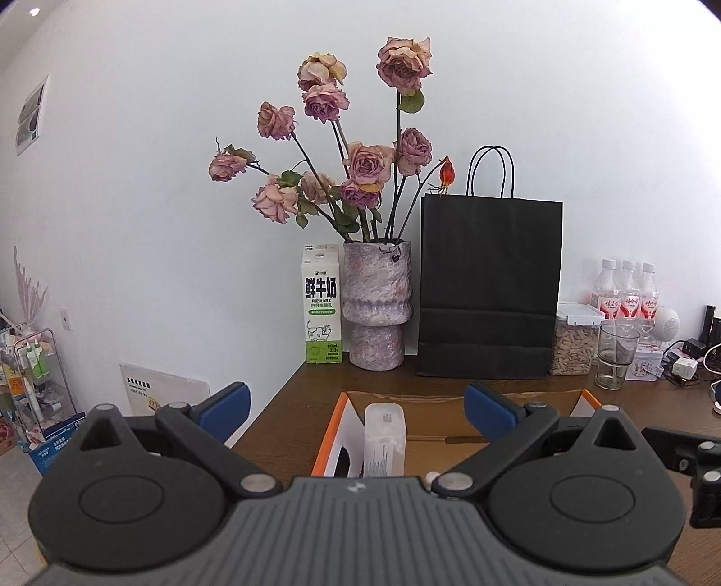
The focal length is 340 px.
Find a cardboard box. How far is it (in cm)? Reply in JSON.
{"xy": [441, 438], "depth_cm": 41.4}
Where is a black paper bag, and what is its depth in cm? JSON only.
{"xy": [489, 253], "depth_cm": 55.4}
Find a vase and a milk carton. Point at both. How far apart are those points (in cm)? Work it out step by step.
Vase: pixel (376, 286), depth ≈ 58.9 cm
Milk carton: pixel (321, 271), depth ≈ 63.6 cm
Offset in the image plane ≈ 10.6 cm
Depth offset = 63.6 - 58.9 = 4.7 cm
Straight-line distance = sqrt(offset in the image plane^2 + depth offset^2) = sqrt(10.6^2 + 4.7^2) = 11.6 cm
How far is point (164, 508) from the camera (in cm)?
4.5
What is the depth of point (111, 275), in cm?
89.1
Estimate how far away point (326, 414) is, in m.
0.496
